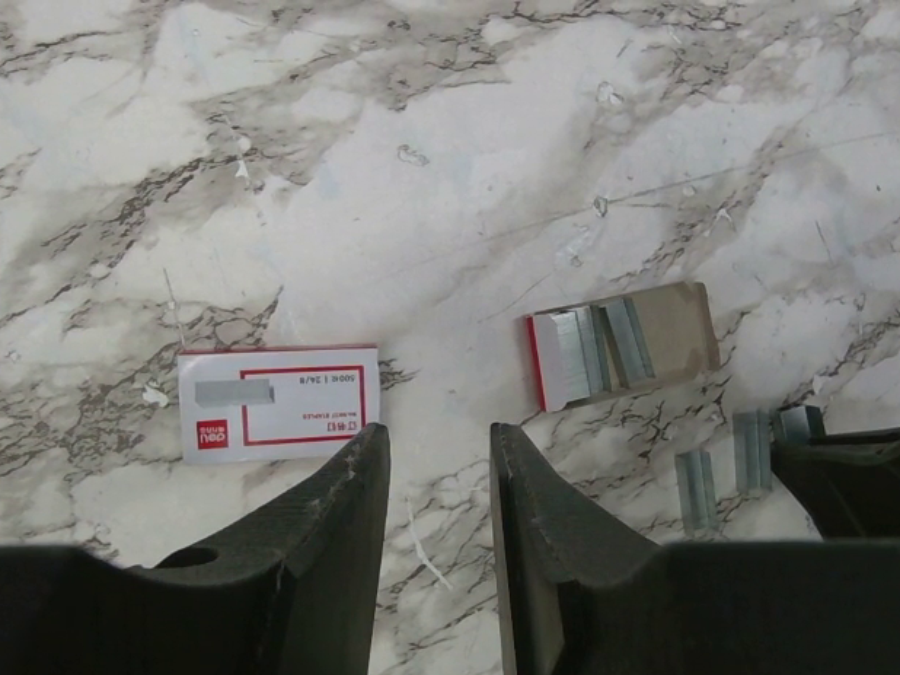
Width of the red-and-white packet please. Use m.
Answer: around 0.039 m
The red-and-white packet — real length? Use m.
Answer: around 0.068 m
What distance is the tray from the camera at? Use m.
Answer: around 0.259 m
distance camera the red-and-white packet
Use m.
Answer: around 0.222 m
